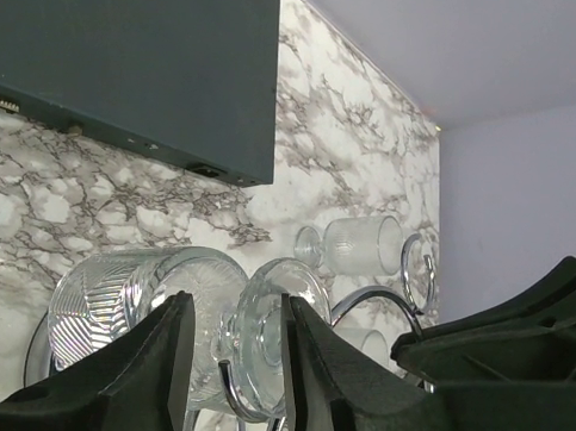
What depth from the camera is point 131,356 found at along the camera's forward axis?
3.51 inches

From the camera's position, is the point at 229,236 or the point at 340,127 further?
the point at 340,127

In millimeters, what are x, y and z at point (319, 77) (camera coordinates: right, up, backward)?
(41, 188, -657)

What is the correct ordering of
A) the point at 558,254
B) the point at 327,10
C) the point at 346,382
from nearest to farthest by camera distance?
1. the point at 346,382
2. the point at 327,10
3. the point at 558,254

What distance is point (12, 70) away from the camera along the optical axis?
0.282m

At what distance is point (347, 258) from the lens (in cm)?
53.6

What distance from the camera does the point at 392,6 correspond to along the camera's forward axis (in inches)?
26.47

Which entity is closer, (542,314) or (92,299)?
(92,299)

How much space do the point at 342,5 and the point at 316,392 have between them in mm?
677

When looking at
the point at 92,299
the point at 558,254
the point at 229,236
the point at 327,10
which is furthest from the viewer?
the point at 558,254

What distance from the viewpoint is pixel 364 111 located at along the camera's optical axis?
2.496 ft

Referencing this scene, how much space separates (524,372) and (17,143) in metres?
0.356

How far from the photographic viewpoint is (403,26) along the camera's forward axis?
71.7 cm

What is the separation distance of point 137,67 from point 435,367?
11.73 inches

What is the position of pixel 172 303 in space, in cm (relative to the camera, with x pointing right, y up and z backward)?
(-3.3, -2.5, -13.1)

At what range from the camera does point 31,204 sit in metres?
0.323

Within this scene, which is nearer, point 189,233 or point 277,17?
point 189,233

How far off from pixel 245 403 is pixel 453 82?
832 mm

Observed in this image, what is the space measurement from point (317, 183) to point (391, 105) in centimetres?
30.3

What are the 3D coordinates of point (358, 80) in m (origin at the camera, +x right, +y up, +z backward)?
(0.109, 0.211, -0.754)

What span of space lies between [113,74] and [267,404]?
275 mm

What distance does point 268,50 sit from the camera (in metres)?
0.495

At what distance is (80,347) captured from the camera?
19.2 cm
